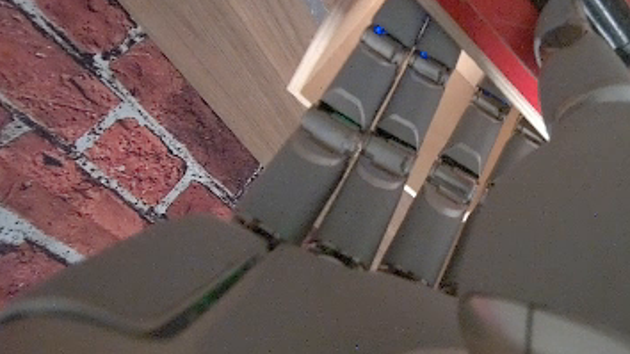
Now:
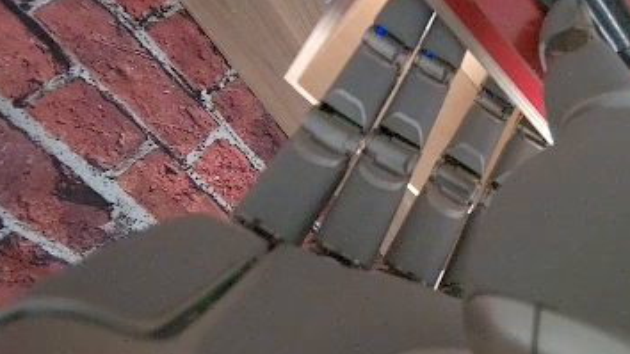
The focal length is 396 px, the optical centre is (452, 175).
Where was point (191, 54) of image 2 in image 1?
[75, 4]
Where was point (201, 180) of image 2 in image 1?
[100, 172]
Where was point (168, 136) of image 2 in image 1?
[45, 115]
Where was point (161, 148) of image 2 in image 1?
[35, 131]
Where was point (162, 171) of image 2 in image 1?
[40, 162]
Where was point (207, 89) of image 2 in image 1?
[102, 53]
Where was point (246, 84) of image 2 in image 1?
[159, 48]
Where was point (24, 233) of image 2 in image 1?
out of view
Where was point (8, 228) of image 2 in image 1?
out of view
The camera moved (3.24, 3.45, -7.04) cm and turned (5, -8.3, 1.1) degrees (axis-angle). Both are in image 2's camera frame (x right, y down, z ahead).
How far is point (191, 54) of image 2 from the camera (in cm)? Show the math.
Match in image 1: (75, 4)
Lens distortion: small, but non-square pixels can throw off triangulation
Depth ≈ 49.6 cm
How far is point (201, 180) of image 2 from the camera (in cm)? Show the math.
Match in image 1: (100, 172)
Lens distortion: small
Corrected for the turn = (100, 172) rotated by (-5, 8.3, -1.1) degrees = (191, 211)
Disparity in y = 211 − 180 = 31 px
Pixels from centre = 211 − 175 = 36 px
Depth = (focal length × move down − pixels from centre × move ahead) ÷ disparity = (396 × 3.45 − 36 × (-7.04)) ÷ 31 = (1366.2 − (-253.44)) ÷ 31 = 1619.64 ÷ 31 = 52.2 cm
